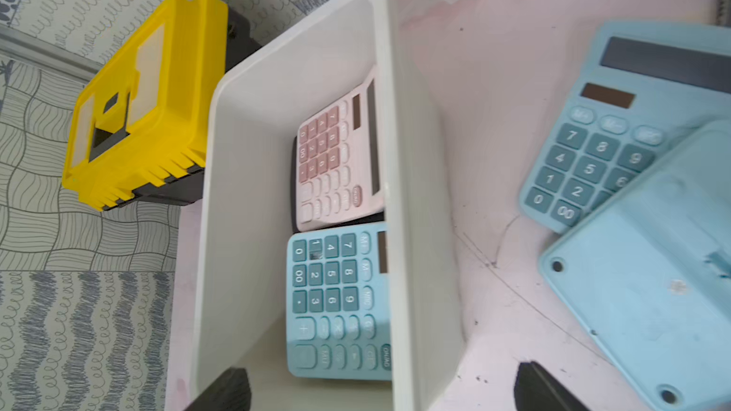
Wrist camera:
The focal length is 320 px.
Q: Would you say the face-down blue calculator located at (x=706, y=269) is less than 4 inches from the gripper's fingertips? Reply YES or NO.
A: NO.
Q: How far in front of the tool tip does the light blue calculator located at (x=337, y=302) sit along the tool axis, ignoring sideways offset? Report lengths in inches. Reply in plain English.
A: The approach depth from the fingertips to the light blue calculator located at (x=337, y=302) is about 6 inches.
Q: The light blue calculator located at (x=337, y=302) - right of the hand or not? Reply YES or NO.
A: NO.
Q: Looking at this frame, should the TCP go left to align with the pink calculator located at (x=339, y=160)? Reply YES or NO.
A: YES.
Q: Along the gripper's pointing direction, how far is the fingertip plane from the pink calculator located at (x=339, y=160)? Report lengths in inches. Reply in plain English.
A: Along the gripper's pointing direction, the pink calculator located at (x=339, y=160) lies ahead of the fingertips by 9 inches.
